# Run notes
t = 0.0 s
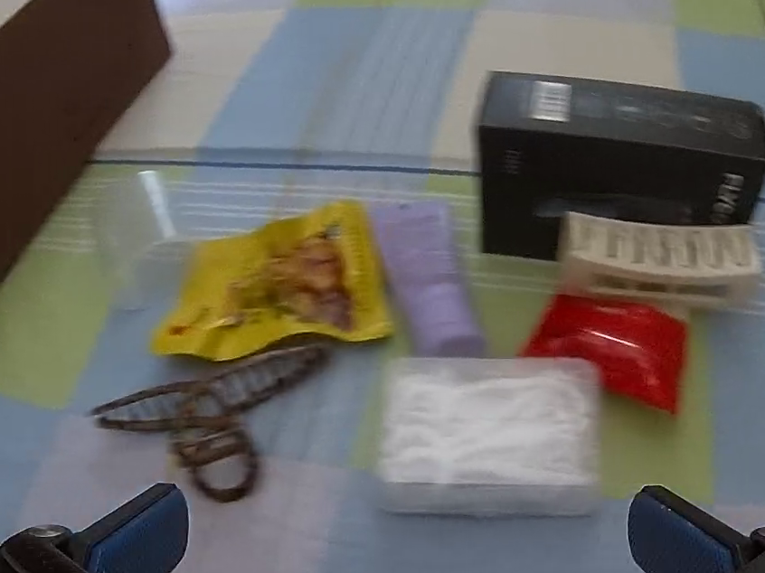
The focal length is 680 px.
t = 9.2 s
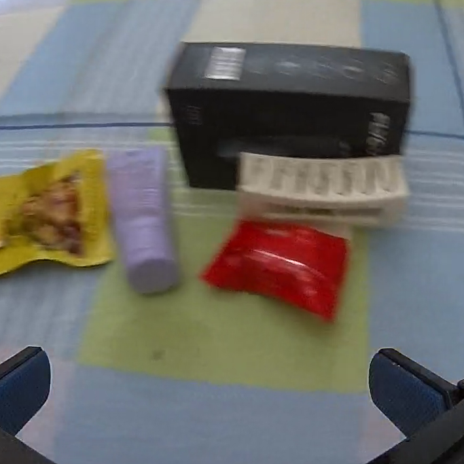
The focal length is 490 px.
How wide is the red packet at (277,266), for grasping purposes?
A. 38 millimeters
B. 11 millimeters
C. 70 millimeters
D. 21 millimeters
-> A.
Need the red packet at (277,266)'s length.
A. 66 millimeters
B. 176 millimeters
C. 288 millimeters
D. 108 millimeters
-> A.
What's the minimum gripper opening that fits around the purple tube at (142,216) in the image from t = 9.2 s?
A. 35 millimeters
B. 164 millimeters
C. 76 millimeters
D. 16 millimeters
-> A.
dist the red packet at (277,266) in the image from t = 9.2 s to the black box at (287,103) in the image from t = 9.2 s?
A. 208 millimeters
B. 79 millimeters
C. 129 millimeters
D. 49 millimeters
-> B.
